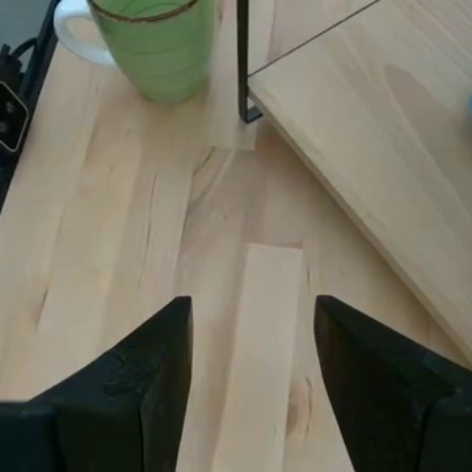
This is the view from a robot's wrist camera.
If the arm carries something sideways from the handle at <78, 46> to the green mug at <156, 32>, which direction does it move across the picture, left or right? Right
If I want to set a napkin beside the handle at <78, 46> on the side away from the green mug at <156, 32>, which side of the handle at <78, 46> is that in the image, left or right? Left
